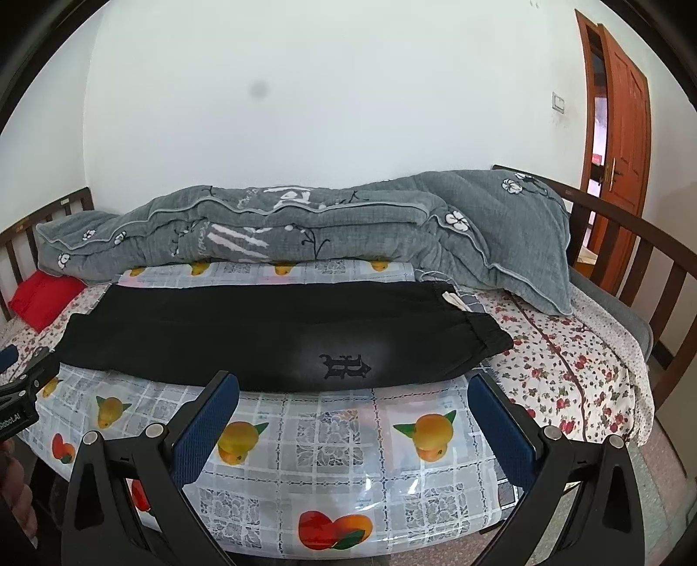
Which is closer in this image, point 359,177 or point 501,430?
point 501,430

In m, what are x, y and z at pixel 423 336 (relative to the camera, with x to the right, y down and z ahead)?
(0.109, 0.062, 0.409)

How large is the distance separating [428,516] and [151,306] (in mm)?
682

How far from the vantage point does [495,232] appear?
1.919 ft

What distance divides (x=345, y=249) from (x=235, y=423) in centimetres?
46.5

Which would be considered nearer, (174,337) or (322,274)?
(174,337)

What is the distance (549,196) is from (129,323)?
1090 millimetres

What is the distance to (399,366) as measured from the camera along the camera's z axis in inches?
14.45

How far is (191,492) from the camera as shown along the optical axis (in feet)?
0.698

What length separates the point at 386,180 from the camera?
2.792 ft

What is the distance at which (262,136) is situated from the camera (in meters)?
0.760

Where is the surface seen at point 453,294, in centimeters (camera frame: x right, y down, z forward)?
(21.3, -0.5, 54.3)

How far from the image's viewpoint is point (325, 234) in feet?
2.061

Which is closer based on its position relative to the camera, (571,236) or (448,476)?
(448,476)

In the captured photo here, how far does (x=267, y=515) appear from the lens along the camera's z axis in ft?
0.702

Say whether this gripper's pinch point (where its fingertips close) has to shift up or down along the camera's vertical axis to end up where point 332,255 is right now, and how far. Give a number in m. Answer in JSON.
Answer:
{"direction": "up", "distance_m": 0.137}

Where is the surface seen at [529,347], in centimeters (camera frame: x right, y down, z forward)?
(33.6, 9.6, 42.6)

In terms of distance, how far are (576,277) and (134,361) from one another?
3.313 ft

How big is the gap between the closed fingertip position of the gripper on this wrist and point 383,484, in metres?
0.221

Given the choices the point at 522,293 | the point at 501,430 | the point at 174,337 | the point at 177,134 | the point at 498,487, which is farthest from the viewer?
the point at 177,134

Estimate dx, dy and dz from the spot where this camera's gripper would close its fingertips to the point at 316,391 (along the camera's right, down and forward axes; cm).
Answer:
(-5.1, 9.0, 21.3)

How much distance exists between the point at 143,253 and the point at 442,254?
2.926 ft

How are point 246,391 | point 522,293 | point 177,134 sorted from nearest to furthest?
point 246,391 → point 522,293 → point 177,134

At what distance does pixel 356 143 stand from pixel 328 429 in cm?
83.8

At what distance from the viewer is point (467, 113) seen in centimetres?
76.4

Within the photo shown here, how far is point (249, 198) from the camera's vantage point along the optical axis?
695mm

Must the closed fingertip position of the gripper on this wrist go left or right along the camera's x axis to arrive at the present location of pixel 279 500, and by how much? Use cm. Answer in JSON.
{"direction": "left", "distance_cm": 8.4}
